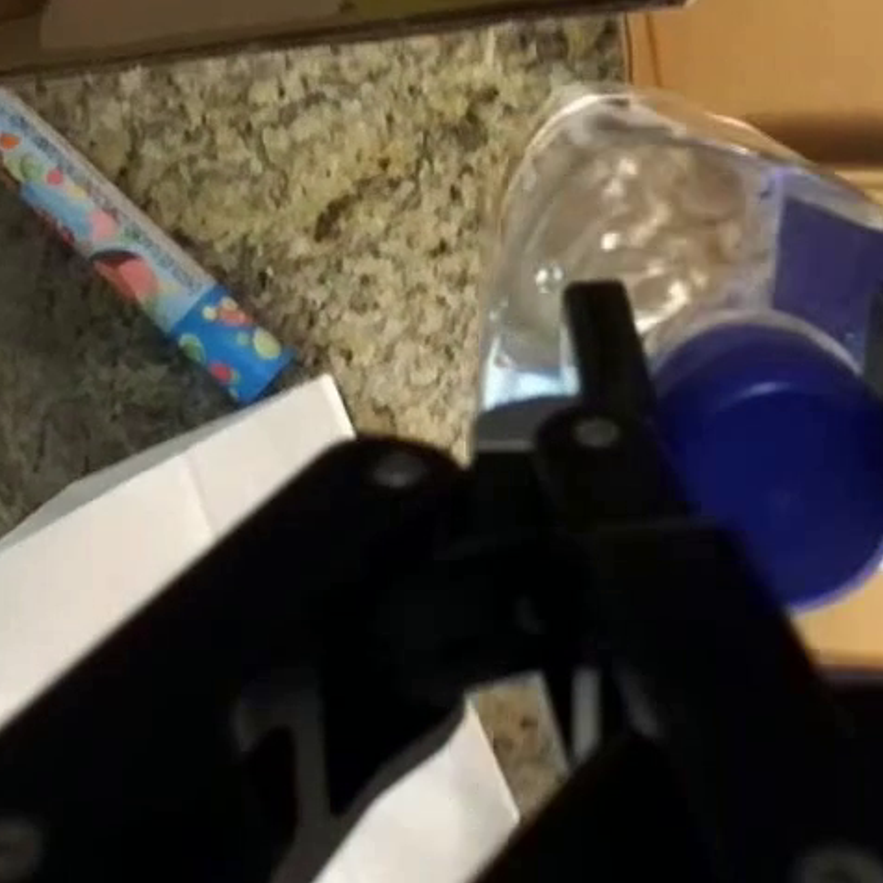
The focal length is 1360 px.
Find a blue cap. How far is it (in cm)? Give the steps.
Pixel: (776, 436)
Edge pixels: (687, 342), (882, 556)
Span in the image = √((882 − 687)² + (556 − 342)²) = 290 px
Actual span ≈ 3.2 cm
Depth = focal length × actual span / span in the image = 1360 × 3.2 / 290 = 15.0 cm
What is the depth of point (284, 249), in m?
0.658
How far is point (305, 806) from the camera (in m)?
0.101
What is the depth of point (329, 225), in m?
0.650
